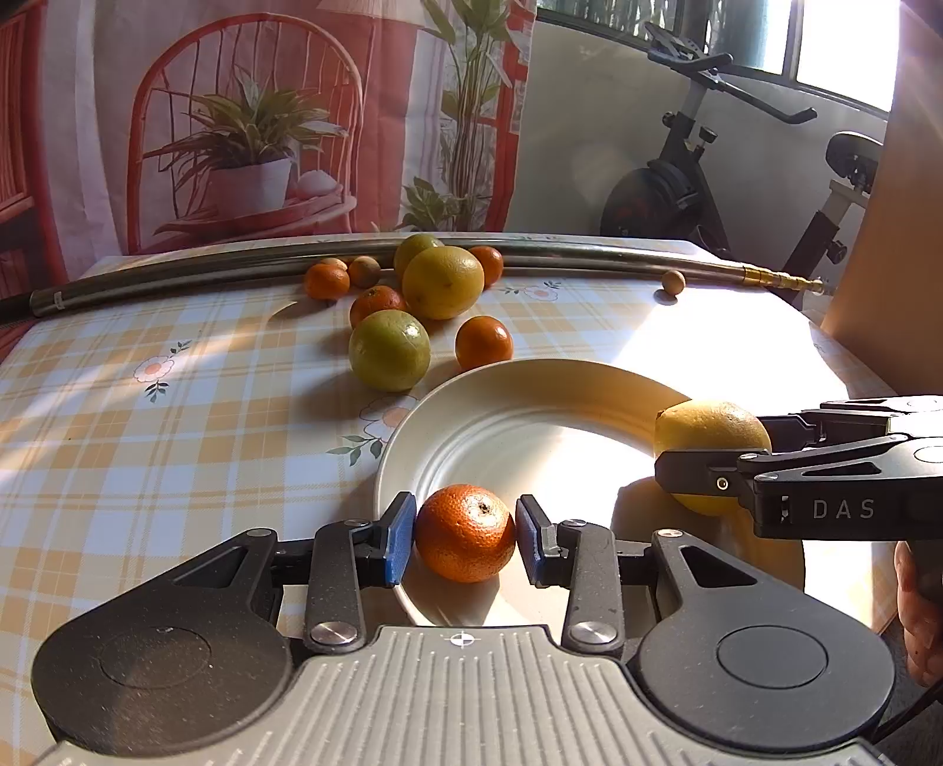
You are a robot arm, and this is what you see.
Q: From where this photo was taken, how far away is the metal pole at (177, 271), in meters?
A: About 0.324 m
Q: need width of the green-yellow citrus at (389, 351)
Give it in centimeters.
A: About 4.6 cm
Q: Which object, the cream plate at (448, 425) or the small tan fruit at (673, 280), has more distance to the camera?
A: The small tan fruit
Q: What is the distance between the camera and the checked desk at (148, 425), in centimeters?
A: About 20.7 cm
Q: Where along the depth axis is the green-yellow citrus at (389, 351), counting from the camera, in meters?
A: About 0.231 m
